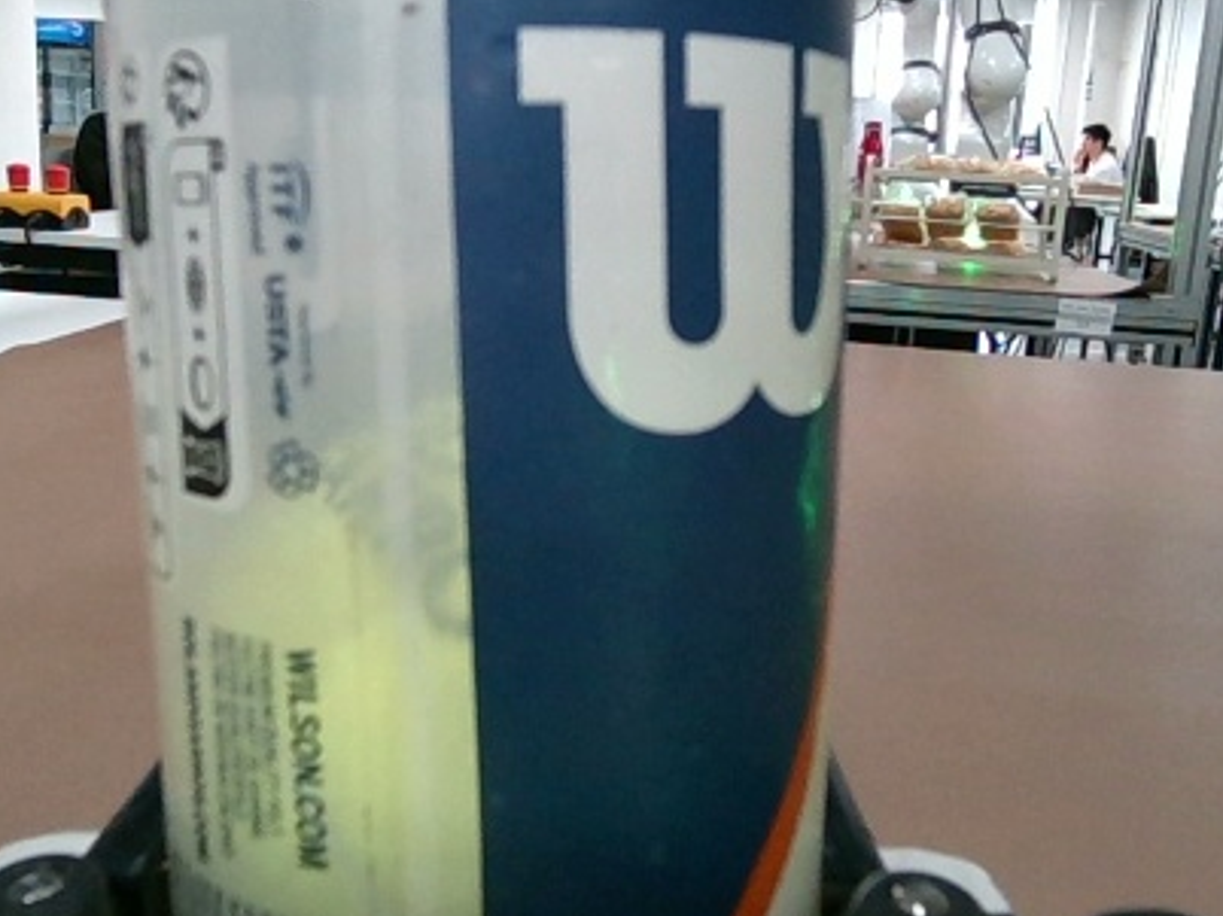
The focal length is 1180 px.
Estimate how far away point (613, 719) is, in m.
0.094
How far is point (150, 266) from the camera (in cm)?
9.4
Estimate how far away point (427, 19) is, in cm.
8.3
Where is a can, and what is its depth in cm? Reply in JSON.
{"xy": [482, 16], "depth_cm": 8.3}
